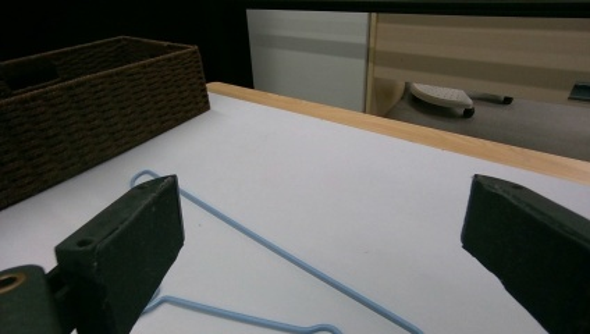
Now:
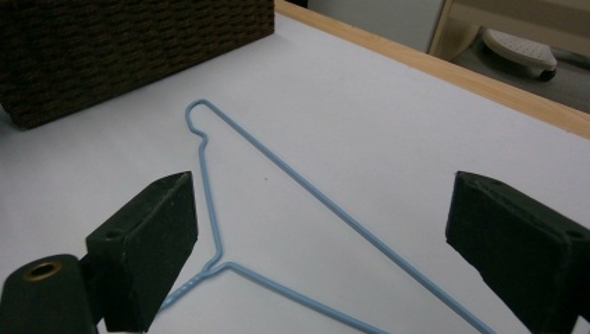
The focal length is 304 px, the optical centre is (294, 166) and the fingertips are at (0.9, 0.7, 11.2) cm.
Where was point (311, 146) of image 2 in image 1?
[239, 193]
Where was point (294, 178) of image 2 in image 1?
[225, 221]
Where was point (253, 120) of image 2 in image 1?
[190, 180]
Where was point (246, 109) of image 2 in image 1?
[185, 172]
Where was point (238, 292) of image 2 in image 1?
[176, 321]
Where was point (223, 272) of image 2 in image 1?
[160, 305]
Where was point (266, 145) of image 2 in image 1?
[201, 198]
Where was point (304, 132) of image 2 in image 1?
[234, 183]
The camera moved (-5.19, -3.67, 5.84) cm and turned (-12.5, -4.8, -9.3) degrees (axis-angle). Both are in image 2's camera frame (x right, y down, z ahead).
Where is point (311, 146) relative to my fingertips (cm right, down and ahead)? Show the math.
Match in image 1: (239, 193)
Lens distortion: small
With the camera's turn undone = (239, 193) rotated by (12.5, 4.8, 9.3) degrees = (266, 120)
Disparity in x = 266 − 311 = -45 px
Pixels from centre = 266 − 294 = -28 px
Depth = (focal length × move right − pixels from centre × move ahead) / disparity = (304 × (-5.19) − (-28) × 5.84) / (-45) = (-1577.76 − (-163.52)) / (-45) = -1414.24 / (-45) = 31.4 cm
Right of the camera = (x − centre x) × depth / focal length = (311 − 294) × 31.4 / 304 = 1.8 cm
Down from the camera = (y − centre y) × depth / focal length = (146 − 166) × 31.4 / 304 = -2.1 cm
From the fingertips = (right, down, depth) − fingertips = (1.8, -2.1, 31.4) − (0.9, 0.7, 11.2) = (0.9, -2.8, 20.2) cm
Between the fingers? no
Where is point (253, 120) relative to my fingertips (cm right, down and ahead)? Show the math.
Match in image 1: (190, 180)
Lens distortion: small
With the camera's turn undone = (190, 180) rotated by (12.5, 4.8, 9.3) degrees = (220, 99)
Disparity in x = 220 − 253 = -33 px
Pixels from centre = 220 − 294 = -74 px
Depth = (focal length × move right − pixels from centre × move ahead) / disparity = (304 × (-5.19) − (-74) × 5.84) / (-33) = (-1577.76 − (-432.16)) / (-33) = -1145.6 / (-33) = 34.7 cm
Right of the camera = (x − centre x) × depth / focal length = (253 − 294) × 34.7 / 304 = -4.7 cm
Down from the camera = (y − centre y) × depth / focal length = (120 − 166) × 34.7 / 304 = -5.3 cm
From the fingertips = (right, down, depth) − fingertips = (-4.7, -5.3, 34.7) − (0.9, 0.7, 11.2) = (-5.6, -6.0, 23.5) cm
Between the fingers? no
